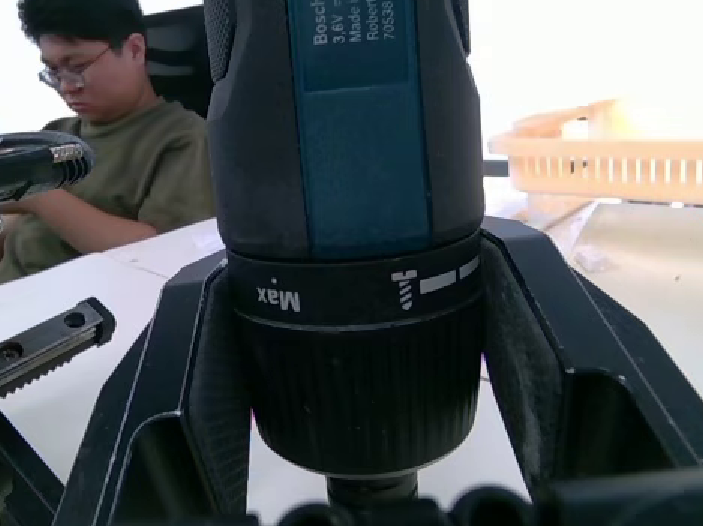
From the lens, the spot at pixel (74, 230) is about 34 in away.
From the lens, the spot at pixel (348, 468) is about 3 in away.
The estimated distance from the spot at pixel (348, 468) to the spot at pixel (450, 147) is 2 in.
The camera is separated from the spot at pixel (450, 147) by 3 in.
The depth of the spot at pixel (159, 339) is 3 in.
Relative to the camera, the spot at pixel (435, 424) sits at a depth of 3 in.
